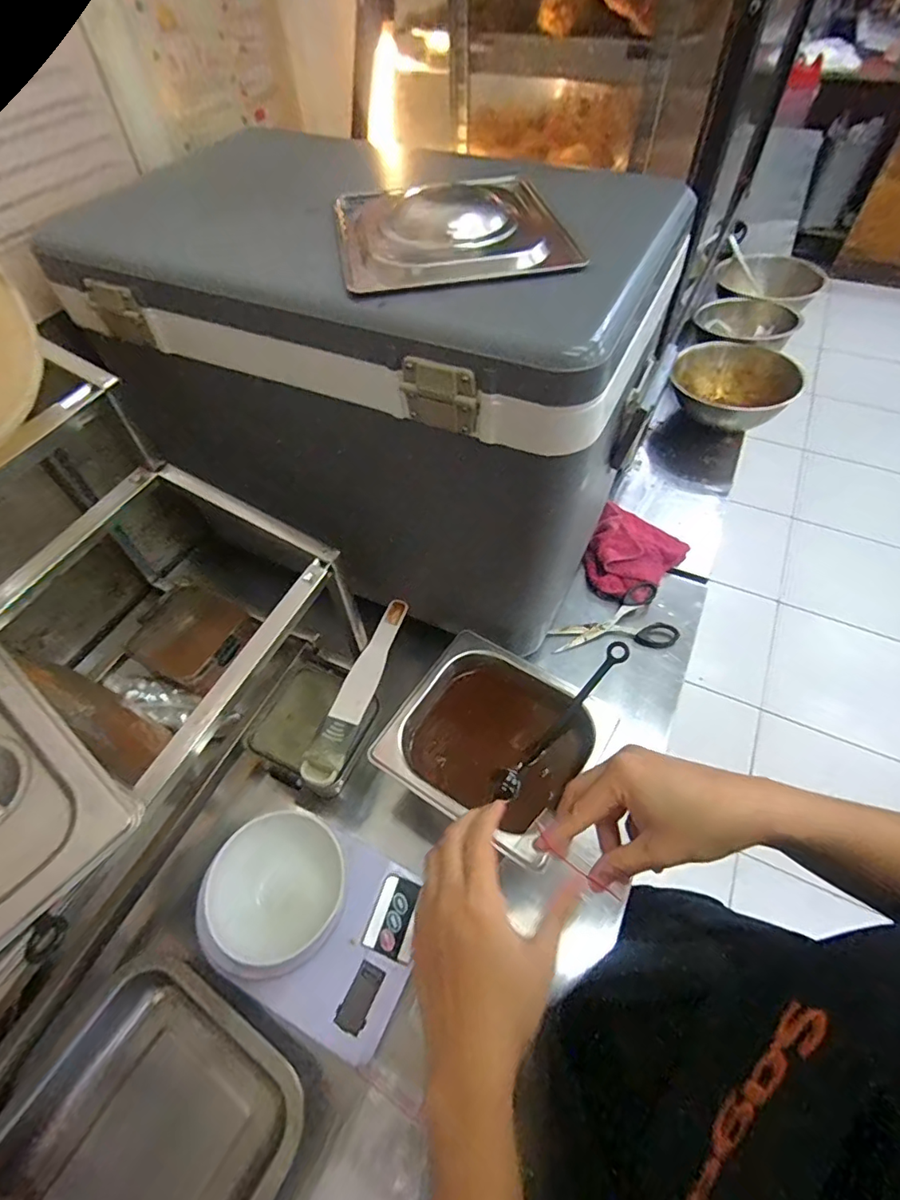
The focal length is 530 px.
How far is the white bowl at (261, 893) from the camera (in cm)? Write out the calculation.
Opposite edges: (267, 813), (266, 977)
Physical size ≈ 14.1 cm
Apparent size = √((267 − 266)² + (977 − 813)²) = 164 px
Distance from the camera = focal length × physical size ÷ apparent size = 530 × 14.1 ÷ 164 = 45.6 cm
